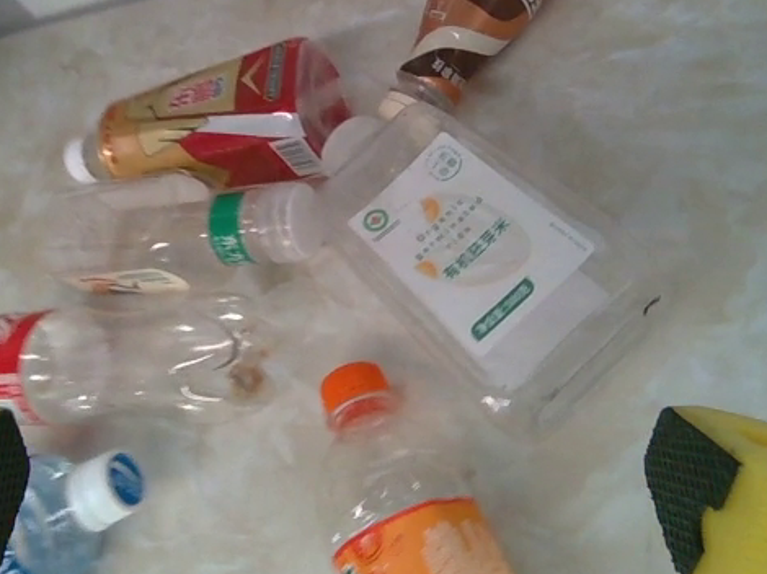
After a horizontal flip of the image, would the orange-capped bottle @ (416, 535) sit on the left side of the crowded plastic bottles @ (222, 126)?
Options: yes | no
yes
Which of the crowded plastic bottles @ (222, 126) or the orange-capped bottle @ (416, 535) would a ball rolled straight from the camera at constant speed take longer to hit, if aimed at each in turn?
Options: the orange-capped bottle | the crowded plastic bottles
the crowded plastic bottles
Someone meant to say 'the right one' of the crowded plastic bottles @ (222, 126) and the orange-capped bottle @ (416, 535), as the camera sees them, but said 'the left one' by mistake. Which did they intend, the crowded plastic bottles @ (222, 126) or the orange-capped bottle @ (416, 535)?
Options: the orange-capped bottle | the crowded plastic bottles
the orange-capped bottle
